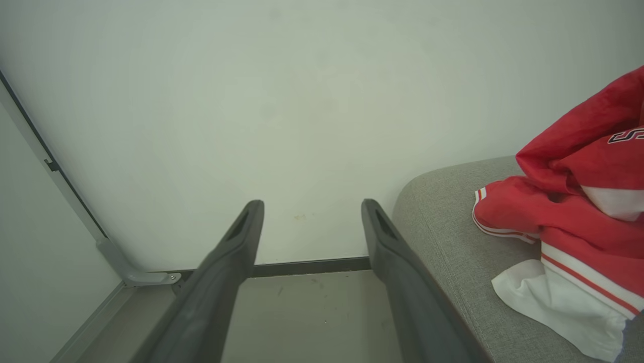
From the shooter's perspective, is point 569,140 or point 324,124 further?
point 324,124

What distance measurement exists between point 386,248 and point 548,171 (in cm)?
25.5

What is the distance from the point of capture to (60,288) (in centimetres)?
63.7

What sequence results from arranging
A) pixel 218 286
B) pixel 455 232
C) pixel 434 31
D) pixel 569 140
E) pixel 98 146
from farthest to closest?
1. pixel 98 146
2. pixel 434 31
3. pixel 455 232
4. pixel 569 140
5. pixel 218 286

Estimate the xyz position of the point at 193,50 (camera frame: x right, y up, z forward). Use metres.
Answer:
(-0.267, 0.311, 0.494)

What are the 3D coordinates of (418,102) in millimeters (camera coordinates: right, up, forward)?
(195, 201, 495)

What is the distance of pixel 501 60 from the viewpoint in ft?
1.439

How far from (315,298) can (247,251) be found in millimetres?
673

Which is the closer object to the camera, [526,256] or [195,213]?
[526,256]

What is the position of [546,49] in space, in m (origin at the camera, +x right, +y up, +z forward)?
(0.406, 0.274, 0.419)

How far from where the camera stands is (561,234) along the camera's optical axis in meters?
0.191

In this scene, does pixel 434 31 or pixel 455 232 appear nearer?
pixel 455 232

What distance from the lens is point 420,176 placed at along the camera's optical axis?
50.3 cm

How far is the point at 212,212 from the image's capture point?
2.313 ft

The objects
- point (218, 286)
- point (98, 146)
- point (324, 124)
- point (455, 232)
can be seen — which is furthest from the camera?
point (98, 146)

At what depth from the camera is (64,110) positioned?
59.1 cm

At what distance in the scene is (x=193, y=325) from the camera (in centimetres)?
5.7

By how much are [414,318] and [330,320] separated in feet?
2.106

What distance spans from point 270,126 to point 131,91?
33.5cm

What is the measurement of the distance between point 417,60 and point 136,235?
36.90 inches

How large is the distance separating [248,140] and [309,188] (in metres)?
0.188

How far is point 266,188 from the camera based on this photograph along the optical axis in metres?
0.643

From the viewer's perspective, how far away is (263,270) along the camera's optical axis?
0.801m
